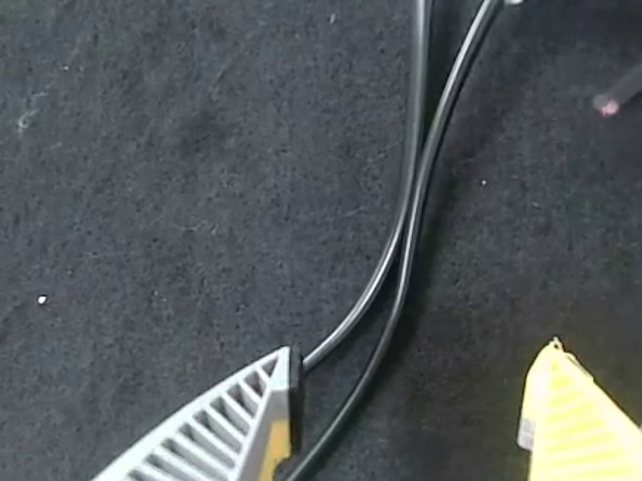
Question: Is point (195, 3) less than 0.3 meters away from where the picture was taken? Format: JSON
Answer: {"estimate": true}

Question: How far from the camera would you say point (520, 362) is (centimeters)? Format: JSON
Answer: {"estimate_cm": 13.6}

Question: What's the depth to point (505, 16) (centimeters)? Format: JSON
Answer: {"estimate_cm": 14.9}

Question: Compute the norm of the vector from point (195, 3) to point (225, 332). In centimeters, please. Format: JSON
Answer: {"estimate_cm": 8.5}

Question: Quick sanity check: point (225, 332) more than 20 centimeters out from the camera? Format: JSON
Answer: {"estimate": false}

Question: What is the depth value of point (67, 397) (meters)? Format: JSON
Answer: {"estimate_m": 0.170}

